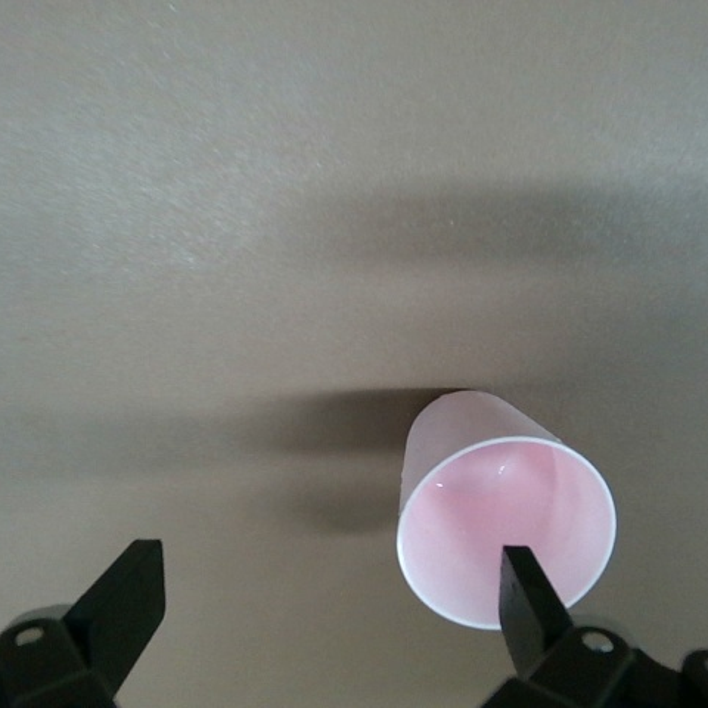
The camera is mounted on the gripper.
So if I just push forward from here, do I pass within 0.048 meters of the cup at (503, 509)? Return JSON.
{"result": false}

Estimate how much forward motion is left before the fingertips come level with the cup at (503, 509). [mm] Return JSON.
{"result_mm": 96}

